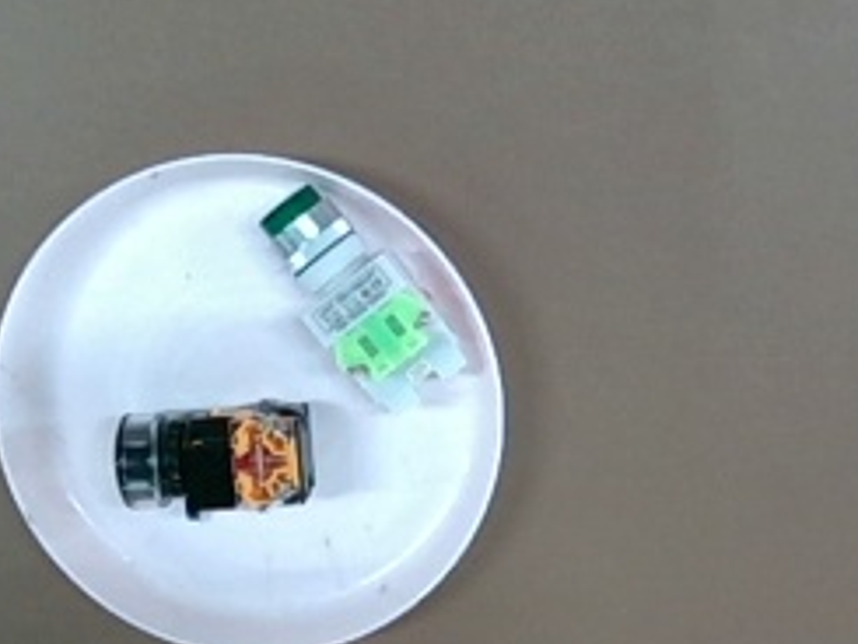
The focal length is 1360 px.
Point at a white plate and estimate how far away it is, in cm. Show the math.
Position in the image: (159, 302)
Endpoints: (64, 222), (428, 586)
Size in pixels = sqrt((428 - 64)^2 + (586 - 222)^2) = 515 px
Physical size: about 18.5 cm
Distance from the camera = focal length * physical size / size in pixels = 1360 * 18.5 / 515 = 48.9 cm
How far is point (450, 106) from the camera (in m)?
0.481
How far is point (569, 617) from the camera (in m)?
0.525
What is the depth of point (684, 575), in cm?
52.0
